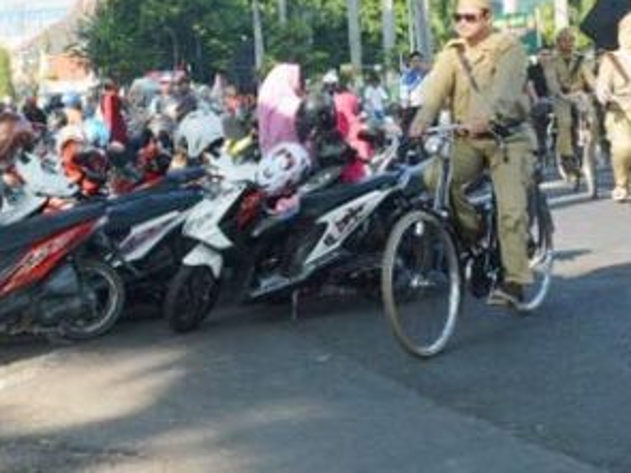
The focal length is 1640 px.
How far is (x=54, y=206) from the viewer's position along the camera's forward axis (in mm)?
10418

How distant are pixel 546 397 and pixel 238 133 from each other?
25.1ft

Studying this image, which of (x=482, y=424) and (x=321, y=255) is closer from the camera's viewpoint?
(x=482, y=424)

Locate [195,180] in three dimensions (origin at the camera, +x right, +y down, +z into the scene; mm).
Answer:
(-787, -366, 10786)

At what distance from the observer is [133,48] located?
7480 cm

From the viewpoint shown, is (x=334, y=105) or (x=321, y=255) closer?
(x=321, y=255)

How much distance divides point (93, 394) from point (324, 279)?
216 centimetres

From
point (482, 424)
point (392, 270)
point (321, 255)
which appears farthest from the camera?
point (321, 255)

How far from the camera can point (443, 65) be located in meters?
9.02

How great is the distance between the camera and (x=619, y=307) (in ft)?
30.9

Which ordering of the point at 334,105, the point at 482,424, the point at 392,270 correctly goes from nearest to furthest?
1. the point at 482,424
2. the point at 392,270
3. the point at 334,105

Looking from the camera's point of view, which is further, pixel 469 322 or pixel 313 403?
pixel 469 322

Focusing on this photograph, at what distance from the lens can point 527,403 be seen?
698 centimetres

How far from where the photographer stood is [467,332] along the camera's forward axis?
8.94m

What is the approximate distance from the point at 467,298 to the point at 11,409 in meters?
3.10

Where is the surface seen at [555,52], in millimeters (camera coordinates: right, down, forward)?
(2644, -2030, 18035)

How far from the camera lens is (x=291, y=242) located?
977cm

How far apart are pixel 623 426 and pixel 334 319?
3.69m

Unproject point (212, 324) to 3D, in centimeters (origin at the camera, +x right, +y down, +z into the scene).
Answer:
(-63, 54, 1013)

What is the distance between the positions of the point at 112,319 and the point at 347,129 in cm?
422

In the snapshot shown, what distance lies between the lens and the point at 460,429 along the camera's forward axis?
6.54m

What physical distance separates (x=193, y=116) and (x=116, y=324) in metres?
5.32

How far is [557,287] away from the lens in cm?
1037
